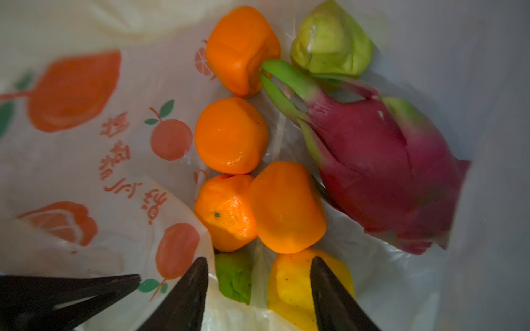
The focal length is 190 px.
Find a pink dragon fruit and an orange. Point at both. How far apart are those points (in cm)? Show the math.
Pink dragon fruit: at (392, 174), depth ≈ 11.2 cm
Orange: at (286, 203), depth ≈ 15.0 cm
Offset in the image plane ≈ 6.4 cm
Depth offset = 15.0 − 11.2 = 3.8 cm
Straight-line distance = √(offset in the image plane² + depth offset²) = √(6.4² + 3.8²) = 7.4 cm
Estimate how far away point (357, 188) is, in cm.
12.5
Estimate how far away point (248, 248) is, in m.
0.199
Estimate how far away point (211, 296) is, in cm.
11.8
